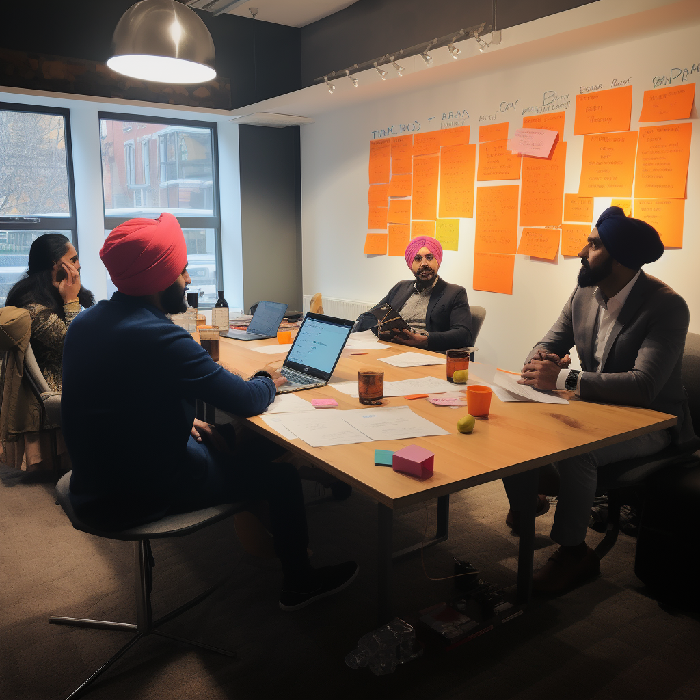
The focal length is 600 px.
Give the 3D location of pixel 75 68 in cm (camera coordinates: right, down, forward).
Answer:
(-204, -209, 444)

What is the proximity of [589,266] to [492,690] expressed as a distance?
1.48 meters

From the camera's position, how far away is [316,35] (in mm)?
5211

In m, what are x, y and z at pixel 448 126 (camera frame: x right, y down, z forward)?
(0.68, -1.53, 4.09)

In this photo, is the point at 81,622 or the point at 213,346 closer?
the point at 81,622

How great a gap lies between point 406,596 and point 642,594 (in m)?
0.85

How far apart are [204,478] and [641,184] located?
104 inches

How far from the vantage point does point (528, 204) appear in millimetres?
3633

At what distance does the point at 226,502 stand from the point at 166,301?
2.03ft

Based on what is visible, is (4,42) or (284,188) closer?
(4,42)

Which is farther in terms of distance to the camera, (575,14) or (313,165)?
(313,165)

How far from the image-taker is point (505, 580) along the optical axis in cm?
222

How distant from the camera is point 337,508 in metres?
2.85

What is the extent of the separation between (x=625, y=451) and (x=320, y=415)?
1.10 metres

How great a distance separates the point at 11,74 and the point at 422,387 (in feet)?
12.9

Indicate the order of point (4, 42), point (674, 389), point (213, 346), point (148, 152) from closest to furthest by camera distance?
point (674, 389)
point (213, 346)
point (4, 42)
point (148, 152)

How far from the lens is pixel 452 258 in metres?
4.21

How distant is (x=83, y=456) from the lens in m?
1.61

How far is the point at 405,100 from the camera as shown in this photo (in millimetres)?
4395

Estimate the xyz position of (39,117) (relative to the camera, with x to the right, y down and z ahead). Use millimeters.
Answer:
(-2502, -1879, 4816)

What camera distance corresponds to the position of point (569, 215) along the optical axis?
11.2 feet

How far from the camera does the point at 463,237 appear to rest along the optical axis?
4105 millimetres

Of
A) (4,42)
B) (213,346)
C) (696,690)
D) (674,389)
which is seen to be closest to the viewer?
(696,690)
